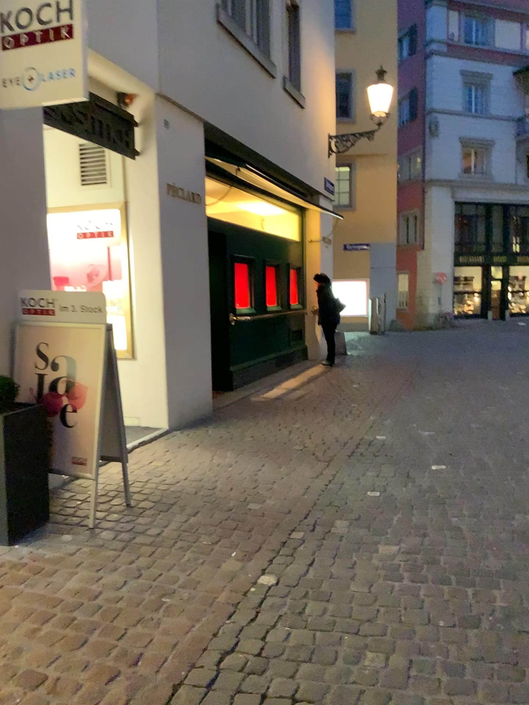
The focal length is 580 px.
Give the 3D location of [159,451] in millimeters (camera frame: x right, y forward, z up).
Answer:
(-827, 4656, -853)

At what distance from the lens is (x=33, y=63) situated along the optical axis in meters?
3.17

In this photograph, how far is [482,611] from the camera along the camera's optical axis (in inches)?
89.8

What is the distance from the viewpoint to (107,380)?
11.6ft

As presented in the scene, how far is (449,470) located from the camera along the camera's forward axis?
4.02 m

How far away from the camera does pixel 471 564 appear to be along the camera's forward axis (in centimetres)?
266

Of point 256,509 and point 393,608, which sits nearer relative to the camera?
point 393,608

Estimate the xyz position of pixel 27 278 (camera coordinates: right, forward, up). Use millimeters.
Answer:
(-1490, 3686, 421)

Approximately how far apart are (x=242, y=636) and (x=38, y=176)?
9.61ft

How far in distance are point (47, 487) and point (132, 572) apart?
1039 mm

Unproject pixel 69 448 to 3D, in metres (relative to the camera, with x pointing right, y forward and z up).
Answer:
(-1.15, 3.44, -0.61)

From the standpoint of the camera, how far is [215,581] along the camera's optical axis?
8.80ft

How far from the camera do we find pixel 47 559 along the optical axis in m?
2.88

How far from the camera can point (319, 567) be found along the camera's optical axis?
9.06ft

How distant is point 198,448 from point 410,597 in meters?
2.61

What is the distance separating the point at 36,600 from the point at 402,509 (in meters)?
2.00

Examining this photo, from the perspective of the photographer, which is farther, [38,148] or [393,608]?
[38,148]

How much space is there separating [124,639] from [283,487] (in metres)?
1.79

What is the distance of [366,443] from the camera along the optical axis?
483 centimetres

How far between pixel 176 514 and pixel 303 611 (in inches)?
49.0
